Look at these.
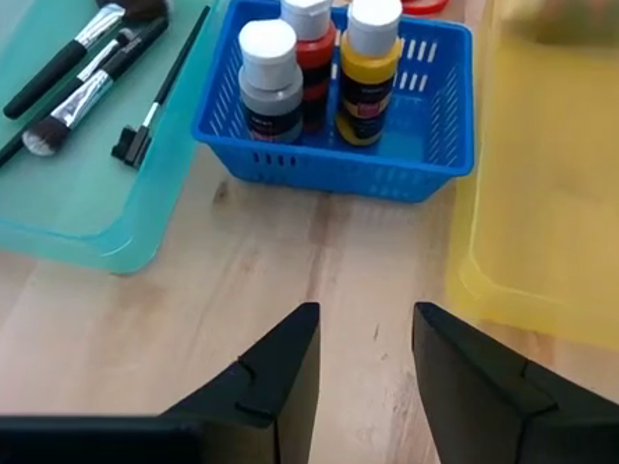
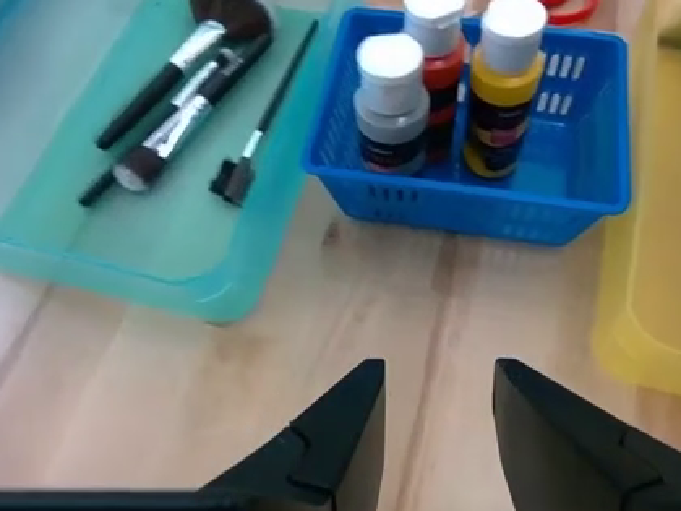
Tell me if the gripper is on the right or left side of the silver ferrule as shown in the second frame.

right

